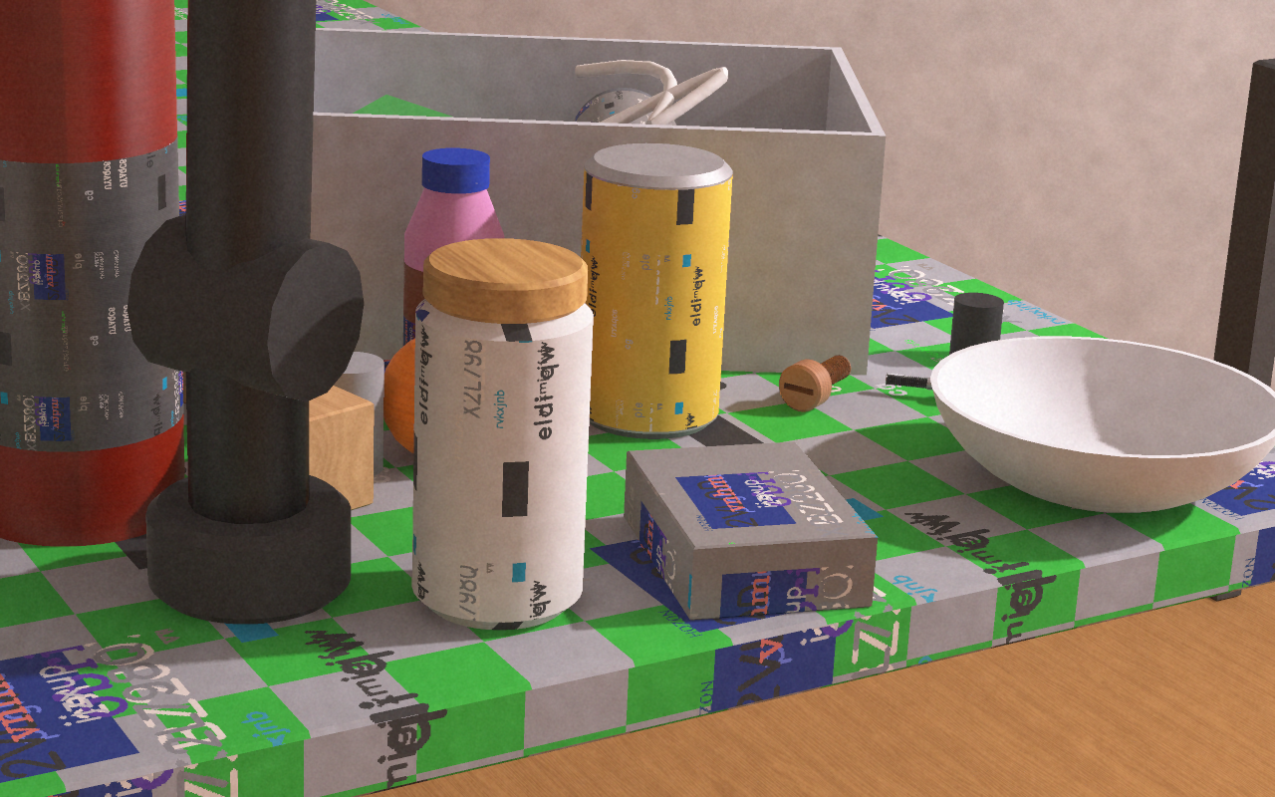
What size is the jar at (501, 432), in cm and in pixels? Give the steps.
Actual size ~ 14.4 cm
Opposite edges: (498, 629), (505, 238)
Size in the image = sqrt((505 - 498)**2 + (629 - 238)**2) = 391 px
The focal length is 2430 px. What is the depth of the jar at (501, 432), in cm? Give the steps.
Depth = focal length * actual size / size in the image = 2430 * 14.4 / 391 = 89.5 cm
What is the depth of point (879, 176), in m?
1.15
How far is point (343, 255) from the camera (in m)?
0.88
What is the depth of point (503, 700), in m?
0.85
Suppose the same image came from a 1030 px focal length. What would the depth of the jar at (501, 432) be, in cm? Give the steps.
Depth = focal length * actual size / size in the image = 1030 * 14.4 / 391 = 37.9 cm
